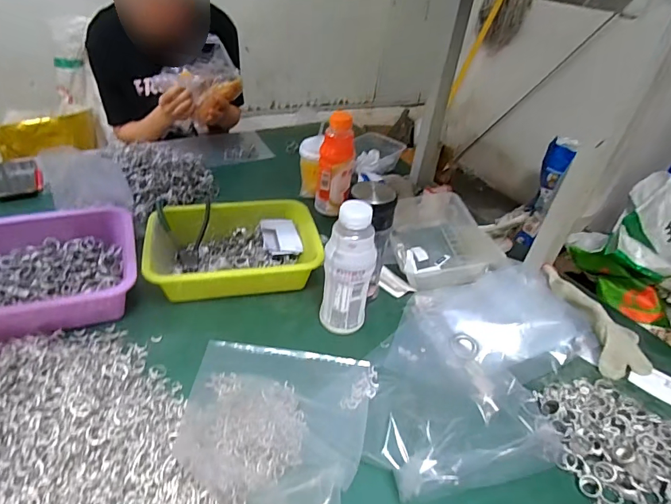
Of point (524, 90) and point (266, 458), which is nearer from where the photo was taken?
point (266, 458)

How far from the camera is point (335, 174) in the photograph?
0.809 meters

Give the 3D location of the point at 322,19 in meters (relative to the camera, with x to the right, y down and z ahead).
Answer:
(-0.066, -1.040, 1.956)

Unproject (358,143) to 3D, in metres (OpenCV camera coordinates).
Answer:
(0.053, -0.269, 1.078)

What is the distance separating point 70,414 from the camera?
0.426 metres

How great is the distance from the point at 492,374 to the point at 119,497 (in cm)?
46.5

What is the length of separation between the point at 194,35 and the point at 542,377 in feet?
3.204

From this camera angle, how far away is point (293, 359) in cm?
55.8

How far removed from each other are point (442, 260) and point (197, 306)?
42.0 centimetres

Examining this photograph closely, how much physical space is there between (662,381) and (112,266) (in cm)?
80.2

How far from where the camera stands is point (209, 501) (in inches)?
15.53

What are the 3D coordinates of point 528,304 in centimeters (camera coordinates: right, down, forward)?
(28.0, 7.9, 63.5)

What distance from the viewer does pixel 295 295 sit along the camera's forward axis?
669 millimetres

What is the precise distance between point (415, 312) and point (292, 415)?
0.844 feet

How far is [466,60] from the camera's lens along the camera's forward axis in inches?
99.43

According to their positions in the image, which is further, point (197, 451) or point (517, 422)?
point (517, 422)

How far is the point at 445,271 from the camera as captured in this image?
71.4 cm

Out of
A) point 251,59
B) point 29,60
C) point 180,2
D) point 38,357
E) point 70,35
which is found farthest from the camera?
point 251,59

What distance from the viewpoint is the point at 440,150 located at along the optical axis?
2.397 meters

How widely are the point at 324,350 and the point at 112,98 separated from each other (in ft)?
3.001

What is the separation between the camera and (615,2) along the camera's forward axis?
0.547 metres

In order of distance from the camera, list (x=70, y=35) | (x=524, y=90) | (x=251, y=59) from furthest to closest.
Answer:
1. (x=524, y=90)
2. (x=251, y=59)
3. (x=70, y=35)

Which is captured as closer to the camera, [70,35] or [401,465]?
[401,465]
